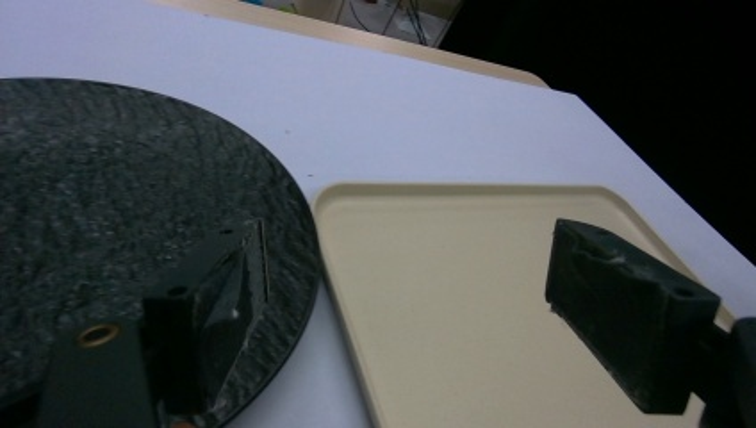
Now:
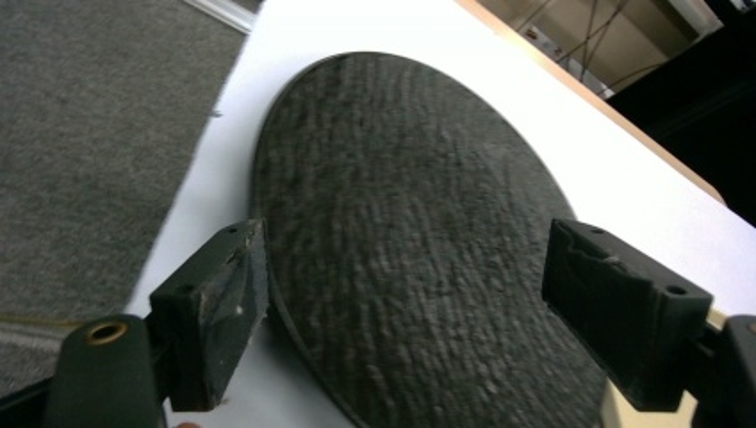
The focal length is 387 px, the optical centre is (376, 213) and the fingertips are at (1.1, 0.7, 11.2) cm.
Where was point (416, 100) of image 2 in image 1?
[31, 118]
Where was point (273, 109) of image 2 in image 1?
out of view
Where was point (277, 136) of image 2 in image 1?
out of view
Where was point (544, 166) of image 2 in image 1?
[232, 125]
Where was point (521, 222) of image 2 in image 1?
[210, 190]
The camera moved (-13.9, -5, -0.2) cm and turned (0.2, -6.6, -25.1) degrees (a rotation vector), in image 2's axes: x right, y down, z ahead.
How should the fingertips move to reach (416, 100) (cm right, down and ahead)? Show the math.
Same point in image 1: (31, 118)
Lens distortion: small
Corrected for the turn = (31, 118) rotated by (-0.2, 6.6, 25.1) degrees = (167, 10)
Disparity in x = 167 − 416 = -249 px
Pixels from centre = 167 − 376 = -209 px
Depth = (focal length × move right − pixels from centre × move ahead) / disparity = (387 × (-13.9) − (-209) × (-0.2)) / (-249) = (-5379.3 − 41.8) / (-249) = -5421.1 / (-249) = 21.8 cm
Right of the camera = (x − centre x) × depth / focal length = (416 − 376) × 21.8 / 387 = 2.3 cm
Down from the camera = (y − centre y) × depth / focal length = (100 − 213) × 21.8 / 387 = -6.4 cm
Offset = (right, down, depth) − fingertips = (2.3, -6.4, 21.8) − (1.1, 0.7, 11.2) = (1.2, -7.1, 10.6) cm
Between the fingers? no
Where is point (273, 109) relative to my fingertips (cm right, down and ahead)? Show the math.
Same point in image 1: out of view, so can't triangulate
Depth ≈ 14.5 cm
Right of the camera = (x − centre x) × depth / focal length = (273 − 376) × 14.5 / 387 = -3.9 cm
Down from the camera = (y − centre y) × depth / focal length = (109 − 213) × 14.5 / 387 = -3.9 cm
Offset = (right, down, depth) − fingertips = (-3.9, -3.9, 14.5) − (1.1, 0.7, 11.2) = (-5.0, -4.6, 3.3) cm
Between the fingers? no
